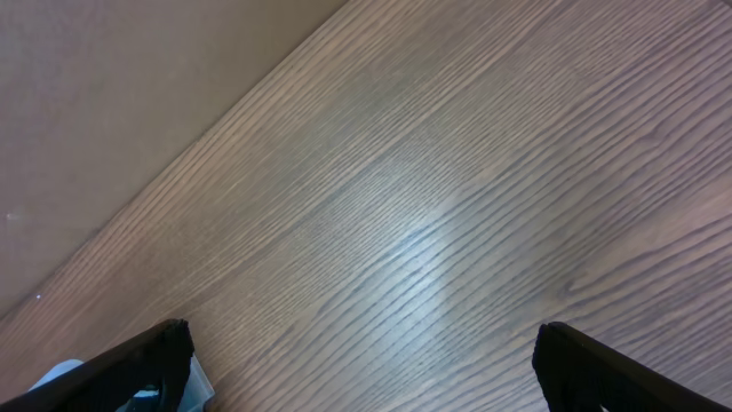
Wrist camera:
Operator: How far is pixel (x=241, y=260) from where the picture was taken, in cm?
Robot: Approximately 43 cm.
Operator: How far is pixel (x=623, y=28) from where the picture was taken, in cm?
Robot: Approximately 34 cm.
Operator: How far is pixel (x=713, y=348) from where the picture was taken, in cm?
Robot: Approximately 30 cm.
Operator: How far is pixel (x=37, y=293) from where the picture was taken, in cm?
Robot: Approximately 51 cm.
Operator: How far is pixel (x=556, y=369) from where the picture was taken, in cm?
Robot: Approximately 9 cm.
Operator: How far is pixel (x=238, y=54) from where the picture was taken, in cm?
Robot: Approximately 40 cm.
